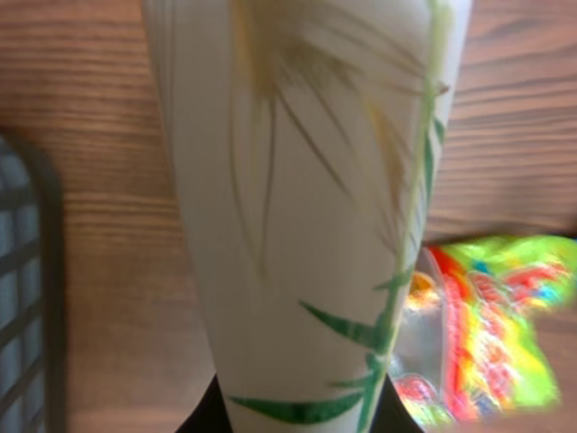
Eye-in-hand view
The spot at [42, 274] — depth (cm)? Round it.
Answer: 23 cm
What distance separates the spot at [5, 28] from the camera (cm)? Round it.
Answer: 24 cm
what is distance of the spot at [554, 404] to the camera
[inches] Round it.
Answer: 11 in
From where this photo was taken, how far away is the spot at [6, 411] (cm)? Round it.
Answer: 21 cm
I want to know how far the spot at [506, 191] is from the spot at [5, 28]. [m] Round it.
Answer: 0.33 m
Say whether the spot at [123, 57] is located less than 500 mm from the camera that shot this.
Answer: yep
